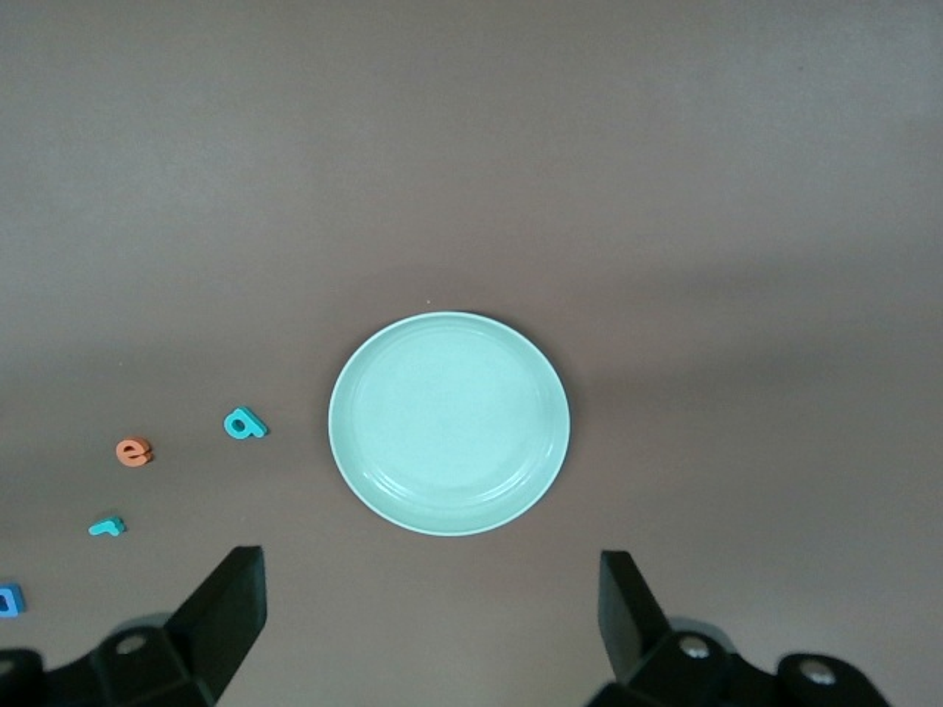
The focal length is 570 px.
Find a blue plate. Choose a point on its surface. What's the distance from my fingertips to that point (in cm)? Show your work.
Where the fingertips would meet: pixel (437, 563), depth ≈ 16.4 cm
Blue plate: pixel (450, 416), depth ≈ 49.0 cm
Ahead = object depth - fingertip depth = 49.0 - 16.4 = 32.6 cm
Right of the fingertips ≈ -1.1 cm
Down from the fingertips ≈ -0.8 cm
Distance = √(ahead² + right² + down²) = √(32.6² + (-1.1)² + (-0.8)²) = 32.6 cm
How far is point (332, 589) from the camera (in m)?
0.539
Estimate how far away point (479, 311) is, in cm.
46.8
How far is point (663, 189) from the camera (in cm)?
44.2
